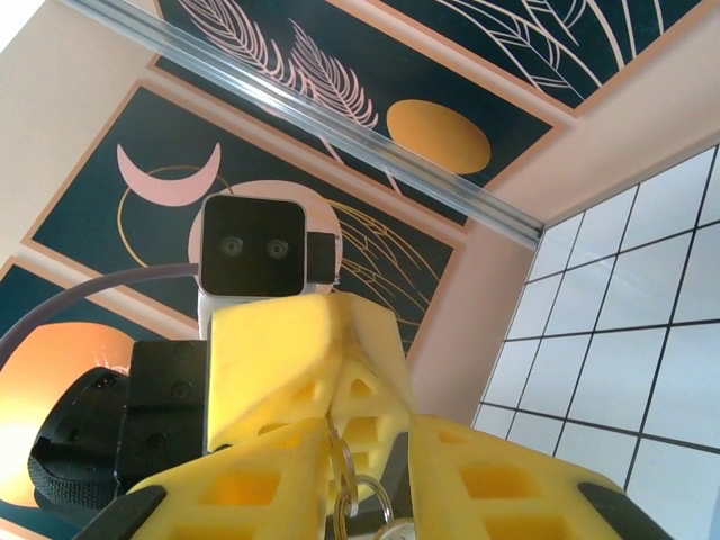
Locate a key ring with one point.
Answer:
[380, 520]

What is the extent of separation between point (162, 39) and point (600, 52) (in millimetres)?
669

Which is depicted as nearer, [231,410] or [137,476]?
[231,410]

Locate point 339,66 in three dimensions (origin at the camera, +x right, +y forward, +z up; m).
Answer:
(-0.030, 0.649, 0.305)

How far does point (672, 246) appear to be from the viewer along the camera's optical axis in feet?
1.409

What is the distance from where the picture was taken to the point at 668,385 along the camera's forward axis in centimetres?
35.9

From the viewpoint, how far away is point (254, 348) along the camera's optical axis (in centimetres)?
9.8

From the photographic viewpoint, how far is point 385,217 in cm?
77.7

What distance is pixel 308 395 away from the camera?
0.092 meters

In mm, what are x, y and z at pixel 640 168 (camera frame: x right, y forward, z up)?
(350, 548, 132)

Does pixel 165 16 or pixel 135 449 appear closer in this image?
pixel 135 449

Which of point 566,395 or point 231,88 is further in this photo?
point 231,88

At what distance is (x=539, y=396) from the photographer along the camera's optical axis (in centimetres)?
52.2

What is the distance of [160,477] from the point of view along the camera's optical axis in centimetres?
6.7

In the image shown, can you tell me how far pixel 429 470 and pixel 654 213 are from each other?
20.62 inches

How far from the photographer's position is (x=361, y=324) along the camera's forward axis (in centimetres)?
9.7

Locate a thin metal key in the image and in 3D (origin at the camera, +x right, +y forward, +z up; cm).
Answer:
(342, 444), at (-0.4, 10.3, -3.9)

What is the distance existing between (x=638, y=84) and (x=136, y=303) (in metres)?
0.721

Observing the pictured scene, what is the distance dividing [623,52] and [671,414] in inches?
13.55
